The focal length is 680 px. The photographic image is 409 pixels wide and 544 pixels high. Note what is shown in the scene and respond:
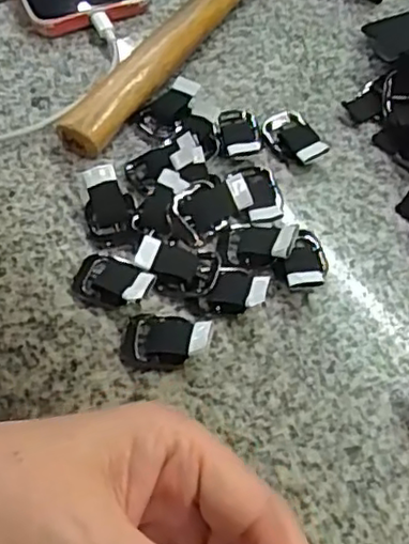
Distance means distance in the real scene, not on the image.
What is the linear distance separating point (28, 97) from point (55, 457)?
25.7 centimetres

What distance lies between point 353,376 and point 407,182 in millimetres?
117

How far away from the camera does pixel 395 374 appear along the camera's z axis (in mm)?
287

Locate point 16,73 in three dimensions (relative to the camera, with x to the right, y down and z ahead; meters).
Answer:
(-0.107, -0.114, 0.397)

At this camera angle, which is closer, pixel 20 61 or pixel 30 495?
pixel 30 495

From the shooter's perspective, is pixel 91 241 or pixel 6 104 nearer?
pixel 91 241

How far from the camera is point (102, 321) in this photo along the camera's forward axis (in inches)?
11.91

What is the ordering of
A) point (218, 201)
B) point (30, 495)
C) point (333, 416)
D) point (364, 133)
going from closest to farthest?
point (30, 495), point (333, 416), point (218, 201), point (364, 133)

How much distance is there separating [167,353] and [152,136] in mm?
135

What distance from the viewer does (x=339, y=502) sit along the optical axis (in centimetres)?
25.6

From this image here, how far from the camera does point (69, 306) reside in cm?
30.7

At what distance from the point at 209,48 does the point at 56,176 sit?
12.5cm

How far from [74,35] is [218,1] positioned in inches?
3.45

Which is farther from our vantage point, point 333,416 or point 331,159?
point 331,159

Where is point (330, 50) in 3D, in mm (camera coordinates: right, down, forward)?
(74, -131, 406)

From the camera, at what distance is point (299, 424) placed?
0.900 feet

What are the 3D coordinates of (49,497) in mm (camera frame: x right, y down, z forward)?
(-39, 58, 172)

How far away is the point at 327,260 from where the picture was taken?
1.048 feet

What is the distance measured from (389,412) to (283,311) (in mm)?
64

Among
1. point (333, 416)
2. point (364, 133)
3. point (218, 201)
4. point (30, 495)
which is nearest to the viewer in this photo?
point (30, 495)

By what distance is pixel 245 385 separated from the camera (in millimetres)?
284

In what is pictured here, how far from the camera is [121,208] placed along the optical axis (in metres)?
0.333

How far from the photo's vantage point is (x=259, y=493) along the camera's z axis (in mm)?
189
